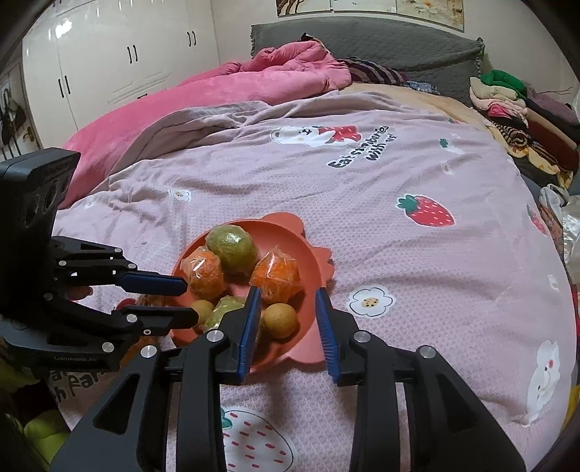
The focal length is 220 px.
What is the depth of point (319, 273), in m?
0.170
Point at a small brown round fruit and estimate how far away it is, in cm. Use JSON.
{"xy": [281, 320], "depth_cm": 14.5}
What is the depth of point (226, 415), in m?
0.115
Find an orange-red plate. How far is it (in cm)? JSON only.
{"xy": [282, 230], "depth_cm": 21.4}
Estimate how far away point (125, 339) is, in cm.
9.0
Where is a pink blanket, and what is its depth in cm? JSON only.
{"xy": [294, 71], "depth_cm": 67.0}
